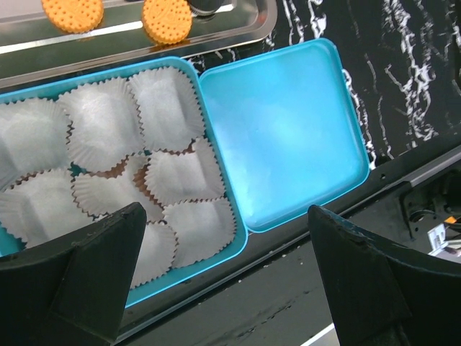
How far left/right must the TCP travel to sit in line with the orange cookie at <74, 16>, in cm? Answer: 13.6 to the left
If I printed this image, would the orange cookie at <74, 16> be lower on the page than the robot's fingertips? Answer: no
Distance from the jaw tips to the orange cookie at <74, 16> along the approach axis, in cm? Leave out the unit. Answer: 18.0
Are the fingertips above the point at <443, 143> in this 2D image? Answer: no
